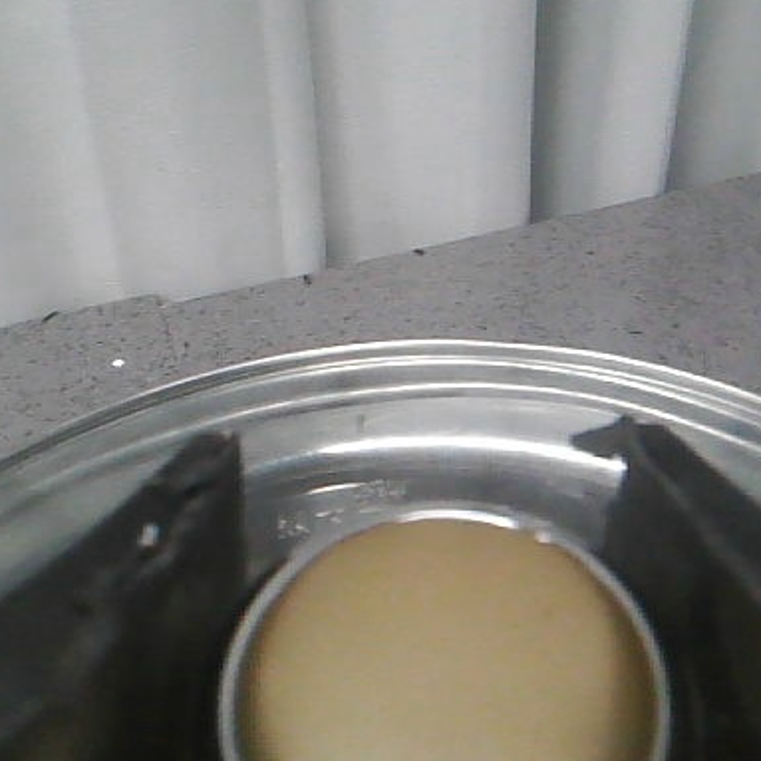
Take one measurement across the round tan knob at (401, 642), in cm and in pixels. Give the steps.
True size ≈ 3.8 cm
Endpoints: (231, 642), (654, 642)
Size in the image = 654 − 231 = 423 px
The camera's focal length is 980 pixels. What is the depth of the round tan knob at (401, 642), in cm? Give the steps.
Distance from the camera = focal length × true size / size in the image = 980 × 3.8 / 423 = 8.8 cm
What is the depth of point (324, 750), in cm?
8.0
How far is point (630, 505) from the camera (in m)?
0.104
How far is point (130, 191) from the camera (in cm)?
46.7
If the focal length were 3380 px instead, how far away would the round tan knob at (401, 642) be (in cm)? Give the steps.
Distance from the camera = focal length × true size / size in the image = 3380 × 3.8 / 423 = 30.4 cm
